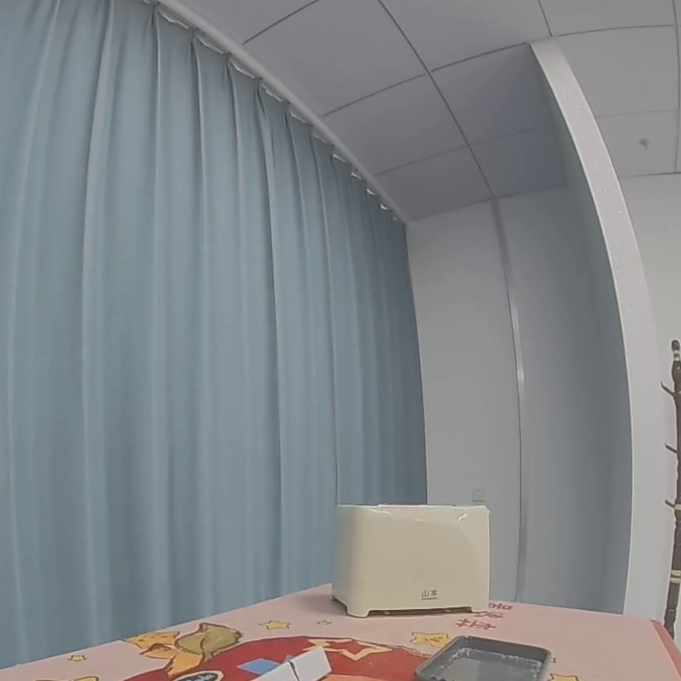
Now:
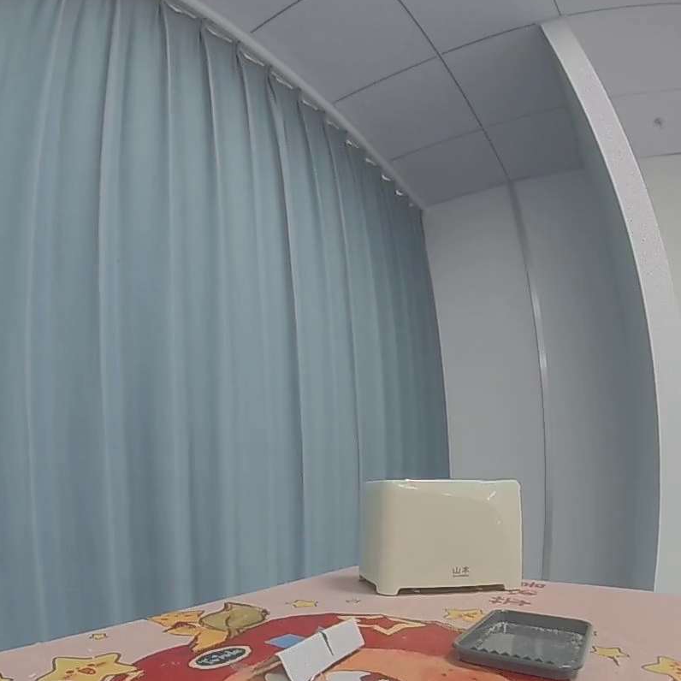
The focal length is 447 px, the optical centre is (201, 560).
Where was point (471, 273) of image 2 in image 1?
[453, 288]
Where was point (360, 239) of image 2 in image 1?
[343, 253]
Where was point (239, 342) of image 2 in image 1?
[221, 356]
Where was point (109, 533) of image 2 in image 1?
[89, 546]
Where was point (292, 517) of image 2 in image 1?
[269, 529]
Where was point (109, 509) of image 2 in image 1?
[89, 523]
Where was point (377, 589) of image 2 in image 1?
[348, 611]
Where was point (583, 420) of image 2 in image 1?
[558, 435]
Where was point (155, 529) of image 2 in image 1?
[134, 543]
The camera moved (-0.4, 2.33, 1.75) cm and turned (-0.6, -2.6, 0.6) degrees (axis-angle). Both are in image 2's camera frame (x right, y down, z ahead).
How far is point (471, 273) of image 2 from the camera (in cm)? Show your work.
Match in image 1: (453, 288)
Lens distortion: too large to triangulate
Depth by eye ≈ 220.8 cm
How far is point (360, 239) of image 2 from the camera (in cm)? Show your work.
Match in image 1: (343, 253)
Lens distortion: too large to triangulate
Depth by eye ≈ 181.7 cm
